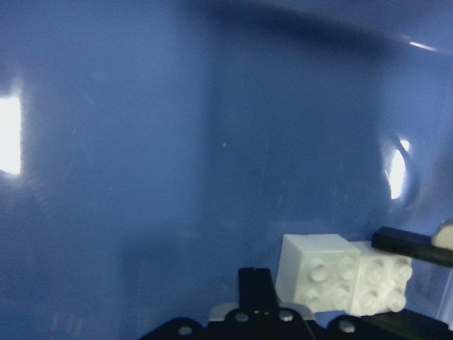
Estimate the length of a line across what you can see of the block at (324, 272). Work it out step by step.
Physical size: about 3.7 cm
Edge pixels: (279, 265), (355, 278)
Size in the image = sqrt((355 - 279)^2 + (278 - 265)^2) = 77 px
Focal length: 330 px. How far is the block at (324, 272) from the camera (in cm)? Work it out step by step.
Distance from the camera = focal length * physical size / size in the image = 330 * 3.7 / 77 = 15.9 cm
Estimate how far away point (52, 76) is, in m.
0.121
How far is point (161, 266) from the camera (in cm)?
15.0
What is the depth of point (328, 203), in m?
0.170
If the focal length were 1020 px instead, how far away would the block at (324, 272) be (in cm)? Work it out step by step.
Distance from the camera = focal length * physical size / size in the image = 1020 * 3.7 / 77 = 49.0 cm
